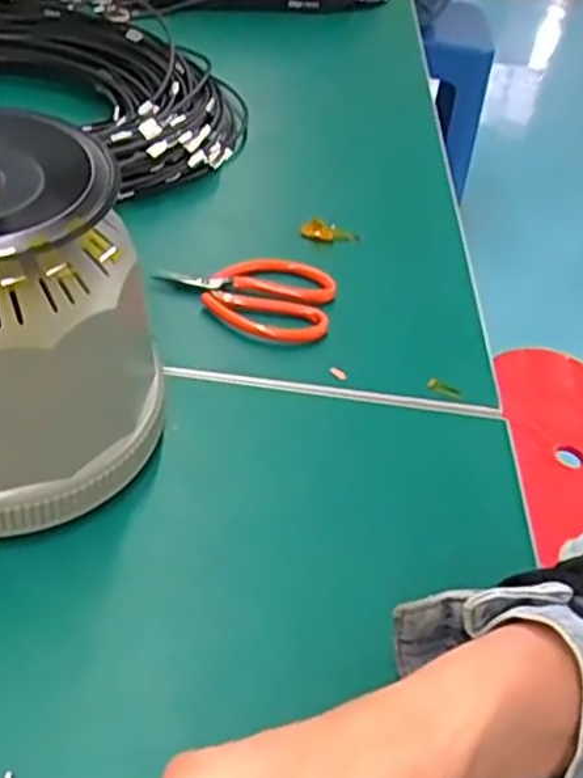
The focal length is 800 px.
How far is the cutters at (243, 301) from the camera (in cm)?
50.5
